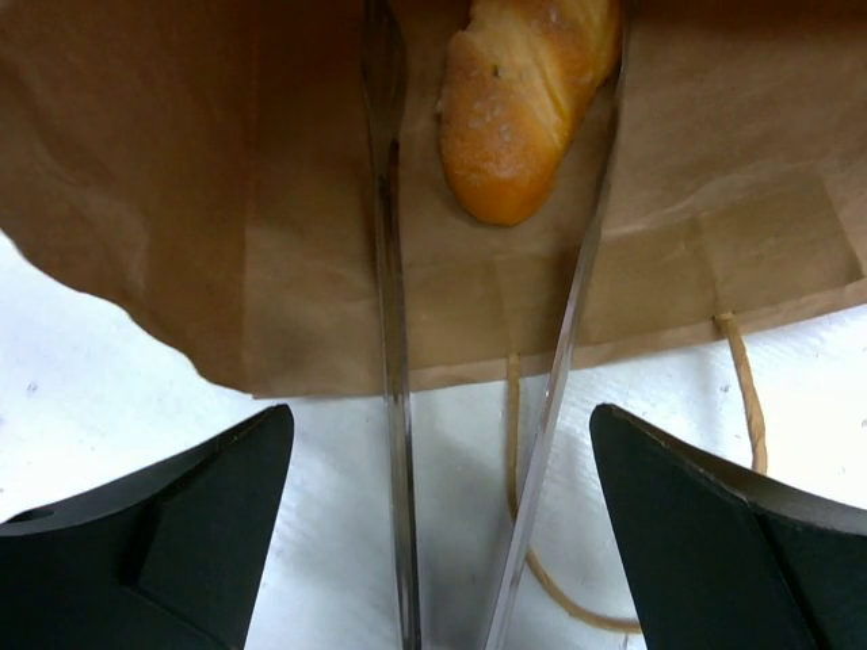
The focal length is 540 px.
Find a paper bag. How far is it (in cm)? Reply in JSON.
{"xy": [184, 168], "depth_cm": 15.9}
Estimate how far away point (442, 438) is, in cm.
19.0
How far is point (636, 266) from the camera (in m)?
0.195
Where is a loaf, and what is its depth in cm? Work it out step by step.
Pixel: (529, 64)
Edges: (446, 58), (577, 125)
Apparent size = sqrt((577 - 446)**2 + (125 - 58)**2) = 147 px
Physical size ~ 5.8 cm
Depth = focal length * physical size / apparent size = 540 * 5.8 / 147 = 21.3 cm
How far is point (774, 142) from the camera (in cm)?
18.9
